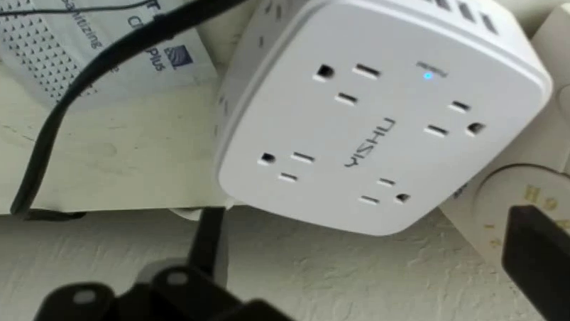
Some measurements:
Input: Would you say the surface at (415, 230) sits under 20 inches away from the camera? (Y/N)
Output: Y
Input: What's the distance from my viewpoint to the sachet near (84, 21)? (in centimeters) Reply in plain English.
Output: Seen from the camera, the sachet near (84, 21) lies at a depth of 19.1 centimeters.
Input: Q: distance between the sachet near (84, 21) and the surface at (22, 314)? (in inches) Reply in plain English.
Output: The actual distance between the sachet near (84, 21) and the surface at (22, 314) is close to 7.3 inches.
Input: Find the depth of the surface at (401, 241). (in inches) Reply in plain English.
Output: Seen from the camera, the surface at (401, 241) lies at a depth of 12.5 inches.
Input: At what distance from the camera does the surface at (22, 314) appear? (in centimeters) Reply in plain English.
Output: The camera is separated from the surface at (22, 314) by 29.1 centimeters.
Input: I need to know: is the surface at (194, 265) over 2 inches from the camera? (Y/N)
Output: Y
